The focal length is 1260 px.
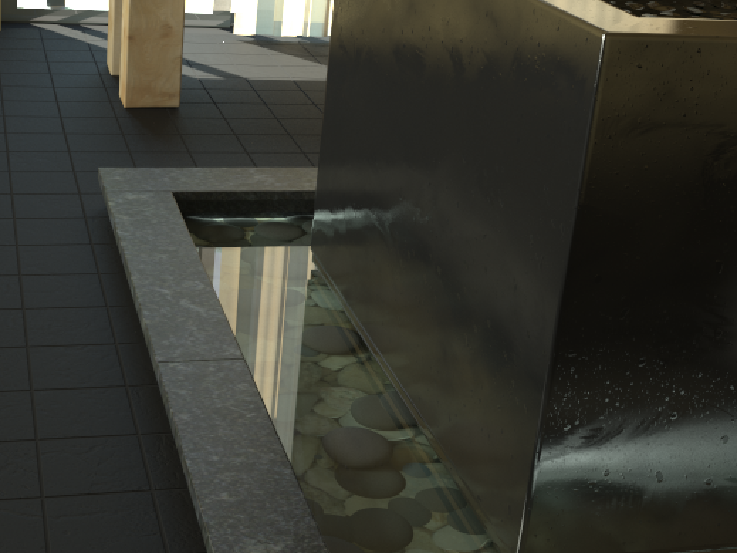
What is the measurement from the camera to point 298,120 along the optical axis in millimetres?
3634

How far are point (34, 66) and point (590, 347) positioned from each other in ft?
9.14

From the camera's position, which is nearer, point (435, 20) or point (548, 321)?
point (548, 321)

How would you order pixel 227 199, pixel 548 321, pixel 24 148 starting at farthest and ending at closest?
pixel 24 148 → pixel 227 199 → pixel 548 321

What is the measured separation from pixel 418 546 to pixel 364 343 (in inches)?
24.1

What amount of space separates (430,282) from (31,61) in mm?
2422

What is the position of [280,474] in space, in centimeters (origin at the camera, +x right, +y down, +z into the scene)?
(-12, 27, 175)

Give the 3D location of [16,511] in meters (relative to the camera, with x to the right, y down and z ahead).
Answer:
(-0.49, 0.32, 1.74)

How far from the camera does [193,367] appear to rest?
200 cm

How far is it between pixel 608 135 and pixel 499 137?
251mm

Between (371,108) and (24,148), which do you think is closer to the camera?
(371,108)

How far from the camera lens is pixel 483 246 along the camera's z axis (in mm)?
1749

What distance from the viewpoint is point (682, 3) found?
230cm

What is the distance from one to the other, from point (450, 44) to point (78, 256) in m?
1.06

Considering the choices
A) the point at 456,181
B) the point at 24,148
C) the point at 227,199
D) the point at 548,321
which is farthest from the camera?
the point at 24,148

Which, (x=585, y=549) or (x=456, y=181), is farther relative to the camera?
(x=456, y=181)

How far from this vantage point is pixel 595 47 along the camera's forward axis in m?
1.43

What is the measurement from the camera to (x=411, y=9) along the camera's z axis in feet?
6.54

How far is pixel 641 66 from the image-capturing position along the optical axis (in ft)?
4.71

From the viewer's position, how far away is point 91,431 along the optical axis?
1.95m

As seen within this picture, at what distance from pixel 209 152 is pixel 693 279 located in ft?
6.26

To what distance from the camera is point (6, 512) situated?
68.1 inches

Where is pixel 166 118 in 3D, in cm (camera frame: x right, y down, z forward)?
(-57, -45, 352)
